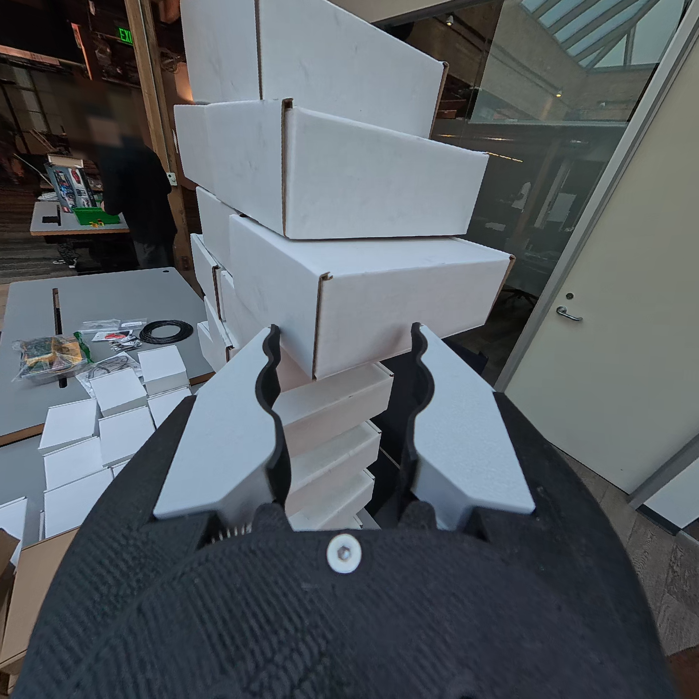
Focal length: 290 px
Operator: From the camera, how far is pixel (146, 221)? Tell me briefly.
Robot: From the viewpoint of this photo, pixel (146, 221) is 2.27 m away.
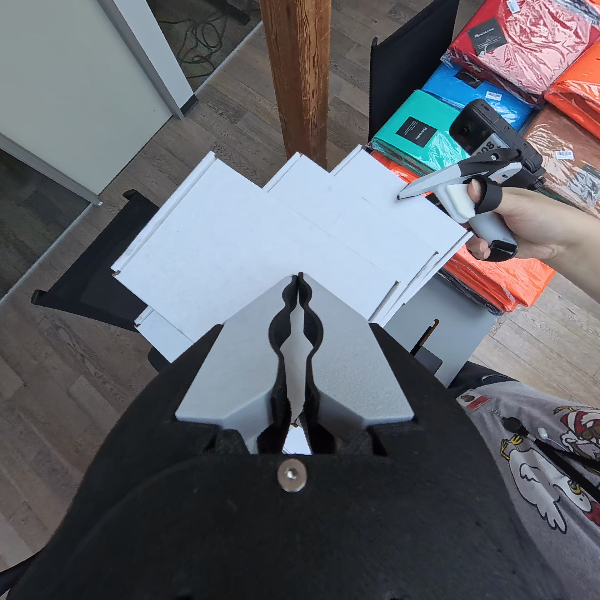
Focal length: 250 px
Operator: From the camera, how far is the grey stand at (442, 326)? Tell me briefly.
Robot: From the viewpoint of this photo, the grey stand at (442, 326) is 0.96 m away.
